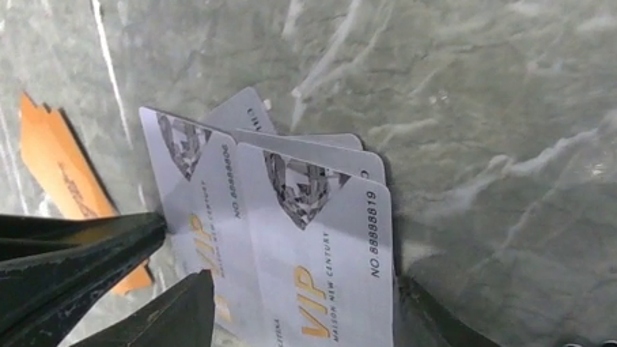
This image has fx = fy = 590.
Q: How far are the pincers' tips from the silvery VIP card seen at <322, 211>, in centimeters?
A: 2.2
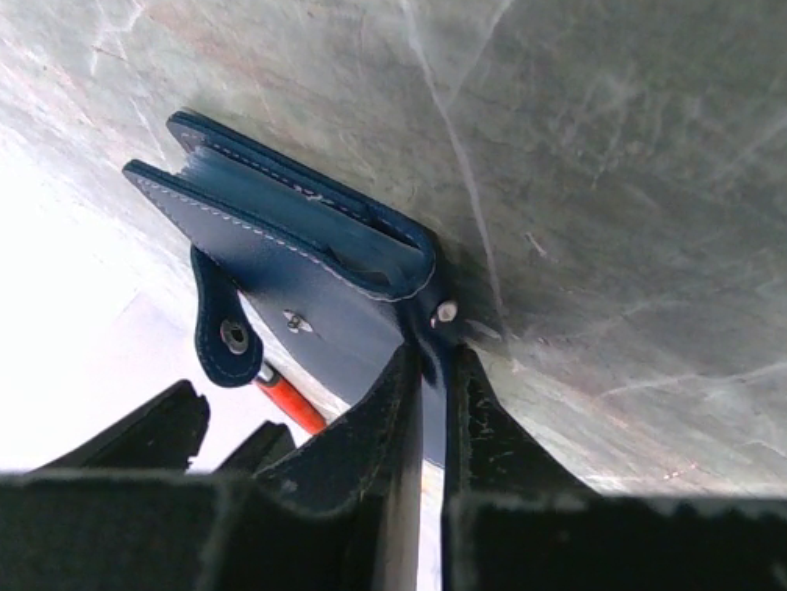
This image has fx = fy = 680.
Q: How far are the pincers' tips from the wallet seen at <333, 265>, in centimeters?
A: 3.5
